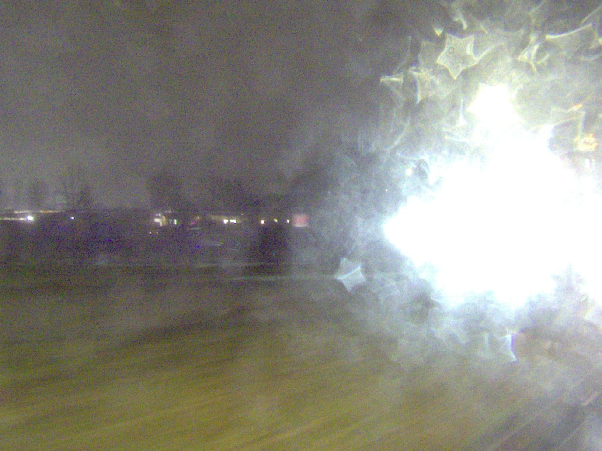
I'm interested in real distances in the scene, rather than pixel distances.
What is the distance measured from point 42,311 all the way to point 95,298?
3.96 ft

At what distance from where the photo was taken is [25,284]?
8.78 metres

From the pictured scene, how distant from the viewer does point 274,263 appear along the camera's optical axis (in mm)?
16199

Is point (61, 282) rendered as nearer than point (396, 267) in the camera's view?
Yes

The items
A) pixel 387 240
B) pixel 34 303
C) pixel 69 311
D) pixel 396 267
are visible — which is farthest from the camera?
pixel 387 240

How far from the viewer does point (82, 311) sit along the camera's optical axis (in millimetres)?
6827

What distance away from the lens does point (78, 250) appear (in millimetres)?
15532

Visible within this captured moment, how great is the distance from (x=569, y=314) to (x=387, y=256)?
12.8 m

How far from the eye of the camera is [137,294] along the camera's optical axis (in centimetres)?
834

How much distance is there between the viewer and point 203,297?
323 inches

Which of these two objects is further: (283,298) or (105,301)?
(283,298)

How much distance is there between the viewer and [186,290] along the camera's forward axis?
8928mm

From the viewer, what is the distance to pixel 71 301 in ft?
24.8

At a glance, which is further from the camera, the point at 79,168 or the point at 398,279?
the point at 79,168

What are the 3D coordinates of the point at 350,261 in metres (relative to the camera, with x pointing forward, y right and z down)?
(17.77, 2.02, 1.43)

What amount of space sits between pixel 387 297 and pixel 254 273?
186 inches

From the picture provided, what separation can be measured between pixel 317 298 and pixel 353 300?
68cm

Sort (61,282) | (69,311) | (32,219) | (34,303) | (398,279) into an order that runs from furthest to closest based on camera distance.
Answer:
(32,219) > (398,279) > (61,282) > (34,303) > (69,311)

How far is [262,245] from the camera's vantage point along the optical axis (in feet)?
53.0

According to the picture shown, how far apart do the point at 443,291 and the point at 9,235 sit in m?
16.2

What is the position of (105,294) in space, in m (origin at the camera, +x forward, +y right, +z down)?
(8.33, -3.76, 1.27)

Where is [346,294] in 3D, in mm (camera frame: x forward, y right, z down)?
(9019, 958, 1380)

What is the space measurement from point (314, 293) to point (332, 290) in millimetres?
613
